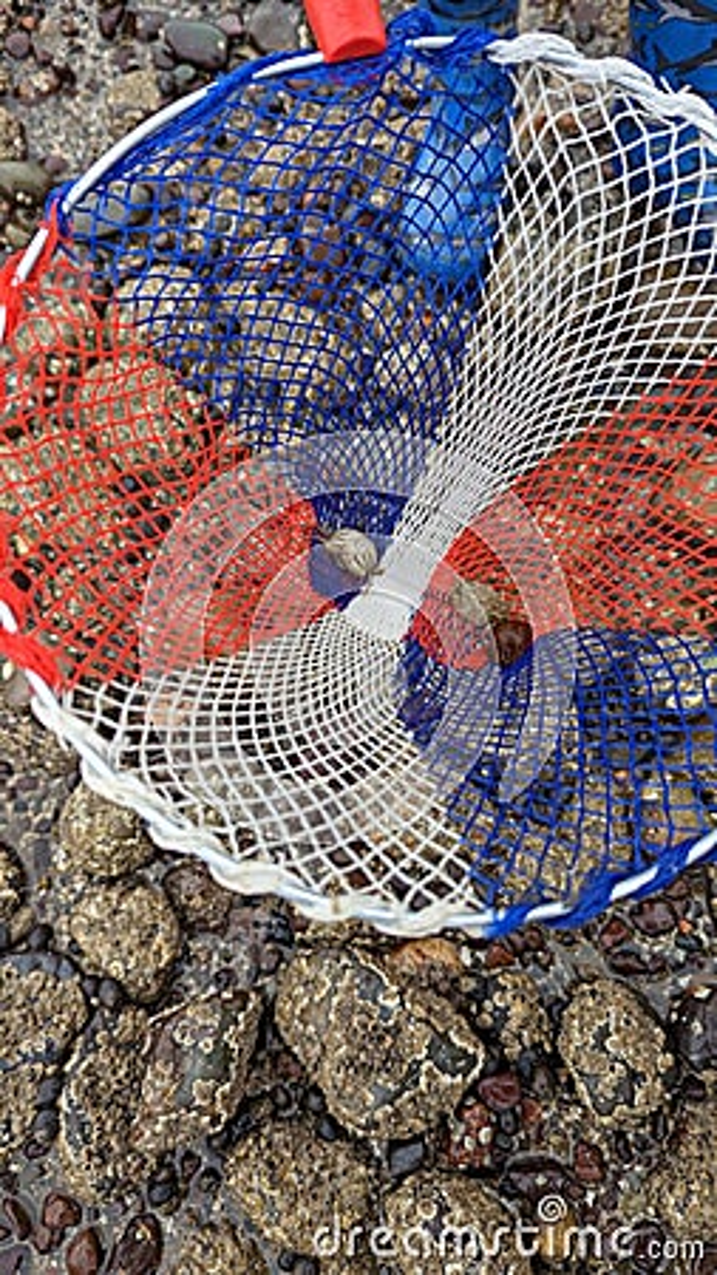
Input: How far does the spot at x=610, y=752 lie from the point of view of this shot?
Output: ~1011 millimeters
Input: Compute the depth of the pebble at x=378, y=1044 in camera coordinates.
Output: ~956 millimeters
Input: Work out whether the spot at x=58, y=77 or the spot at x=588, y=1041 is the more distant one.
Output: the spot at x=58, y=77
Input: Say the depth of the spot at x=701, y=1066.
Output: ~985 millimeters
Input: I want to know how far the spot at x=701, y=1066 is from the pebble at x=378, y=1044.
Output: ~165 millimeters
